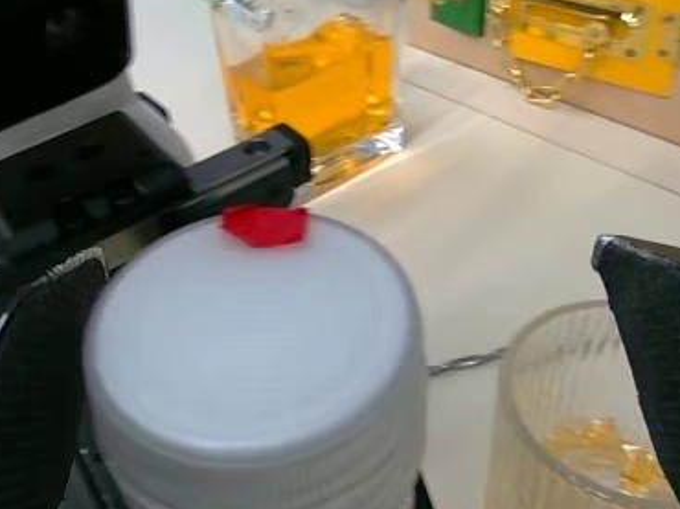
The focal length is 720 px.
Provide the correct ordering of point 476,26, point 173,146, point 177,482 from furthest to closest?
1. point 476,26
2. point 173,146
3. point 177,482

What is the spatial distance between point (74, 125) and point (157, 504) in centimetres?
9.2

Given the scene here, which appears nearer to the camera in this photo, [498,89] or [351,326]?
[351,326]

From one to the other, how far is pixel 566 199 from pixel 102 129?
30.5 centimetres

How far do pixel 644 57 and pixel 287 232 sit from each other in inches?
15.22

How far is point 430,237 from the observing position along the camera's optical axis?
1.255 ft

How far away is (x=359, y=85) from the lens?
1.278 ft

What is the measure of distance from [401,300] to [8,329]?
0.139 ft

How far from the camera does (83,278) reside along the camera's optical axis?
85 mm

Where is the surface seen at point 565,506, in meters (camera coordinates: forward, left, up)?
(0.187, -0.056, -0.062)

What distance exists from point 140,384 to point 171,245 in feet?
0.07

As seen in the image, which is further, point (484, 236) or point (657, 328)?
point (484, 236)

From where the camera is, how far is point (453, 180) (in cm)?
41.8

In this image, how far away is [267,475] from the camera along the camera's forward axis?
0.07 metres

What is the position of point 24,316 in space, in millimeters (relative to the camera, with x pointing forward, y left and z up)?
(71, 32, -6)

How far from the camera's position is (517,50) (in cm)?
46.7

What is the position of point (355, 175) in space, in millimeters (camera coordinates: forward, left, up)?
(424, -8, 47)

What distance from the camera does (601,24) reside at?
1.368ft

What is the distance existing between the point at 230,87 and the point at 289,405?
0.33m

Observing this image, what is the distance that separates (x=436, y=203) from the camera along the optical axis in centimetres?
40.3

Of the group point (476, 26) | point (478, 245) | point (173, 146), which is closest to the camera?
point (173, 146)

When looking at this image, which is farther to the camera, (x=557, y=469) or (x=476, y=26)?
(x=476, y=26)

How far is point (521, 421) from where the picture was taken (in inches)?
7.49
